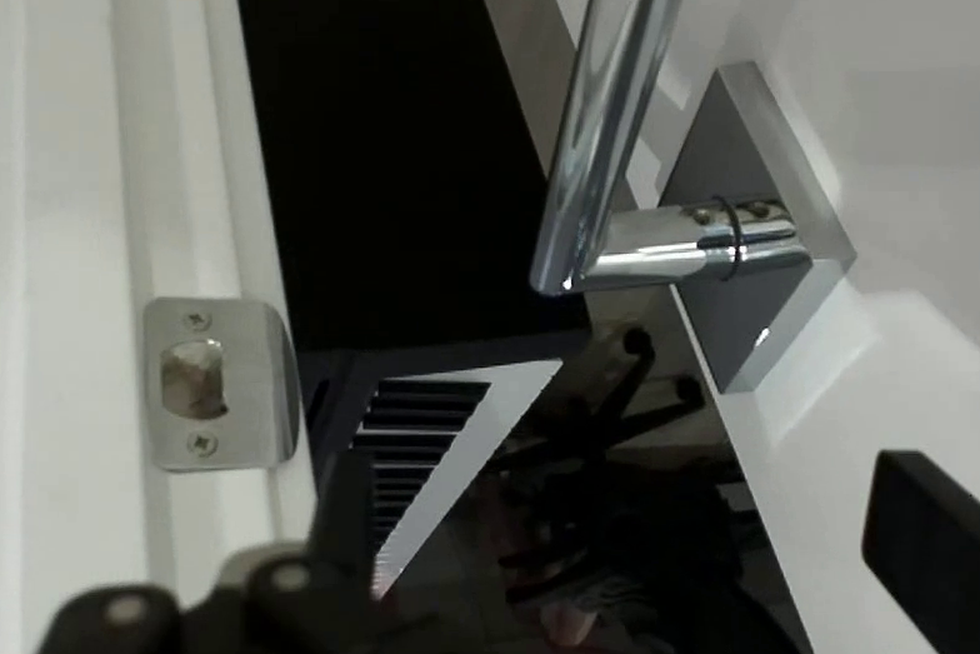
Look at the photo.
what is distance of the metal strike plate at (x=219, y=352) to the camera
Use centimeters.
24.6
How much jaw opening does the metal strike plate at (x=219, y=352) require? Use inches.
1.6
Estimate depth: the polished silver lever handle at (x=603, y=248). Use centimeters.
24.5
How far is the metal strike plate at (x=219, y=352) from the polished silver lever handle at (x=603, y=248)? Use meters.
0.106
